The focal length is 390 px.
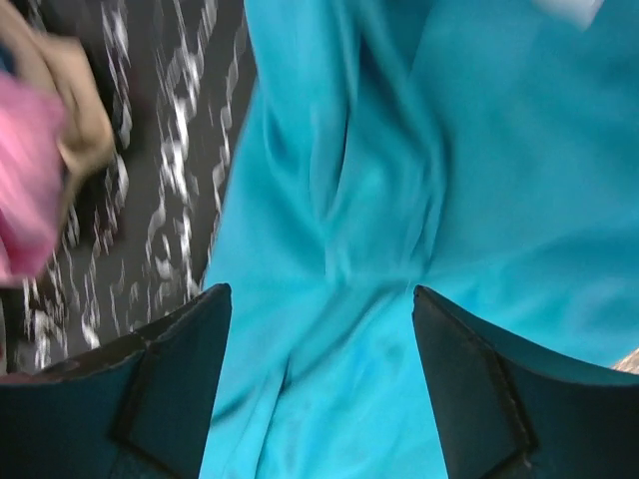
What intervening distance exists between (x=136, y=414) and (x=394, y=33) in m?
0.177

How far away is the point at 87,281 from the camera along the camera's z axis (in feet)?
1.202

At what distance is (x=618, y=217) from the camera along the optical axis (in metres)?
0.168

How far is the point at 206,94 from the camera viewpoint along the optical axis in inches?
9.78

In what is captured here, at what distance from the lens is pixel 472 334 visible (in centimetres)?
9.5

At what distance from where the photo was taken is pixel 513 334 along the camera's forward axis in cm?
9.6

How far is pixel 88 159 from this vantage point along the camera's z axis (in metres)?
0.279

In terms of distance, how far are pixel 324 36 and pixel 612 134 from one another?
0.133m

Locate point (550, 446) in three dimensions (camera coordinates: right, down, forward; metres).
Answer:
(0.036, 0.032, 0.061)

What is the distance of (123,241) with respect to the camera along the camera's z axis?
1.071 feet

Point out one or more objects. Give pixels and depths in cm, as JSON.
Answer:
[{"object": "pink shirt", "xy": [25, 180], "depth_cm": 28.1}, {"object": "teal shirt", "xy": [349, 250], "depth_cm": 20.5}]

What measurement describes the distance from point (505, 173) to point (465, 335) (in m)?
0.114

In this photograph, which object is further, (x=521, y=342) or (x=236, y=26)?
(x=236, y=26)

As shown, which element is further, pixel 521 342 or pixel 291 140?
pixel 291 140

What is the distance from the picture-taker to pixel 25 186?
28.4 centimetres

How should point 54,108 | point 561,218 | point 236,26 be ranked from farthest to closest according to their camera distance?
point 54,108 → point 236,26 → point 561,218

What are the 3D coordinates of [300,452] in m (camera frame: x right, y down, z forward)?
(-0.018, 0.164, 0.306)

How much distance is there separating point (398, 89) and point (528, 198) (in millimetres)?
79
